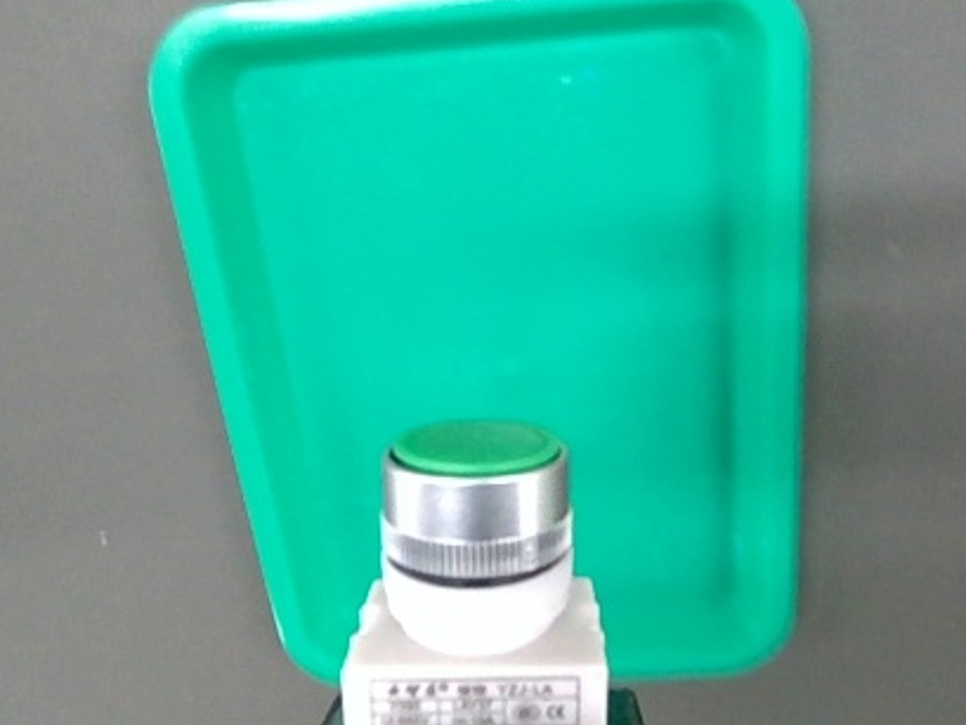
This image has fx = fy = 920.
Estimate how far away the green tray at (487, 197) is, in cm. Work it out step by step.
Physical size ≈ 26.2 cm
Opposite edges: (213, 362), (801, 308)
Apparent size = √((801 - 213)² + (362 - 308)²) = 590 px
Depth = focal length · physical size / apparent size = 920 · 26.2 / 590 = 40.9 cm
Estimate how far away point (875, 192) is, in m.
0.397
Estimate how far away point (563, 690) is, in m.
0.128
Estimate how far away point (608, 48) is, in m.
0.377
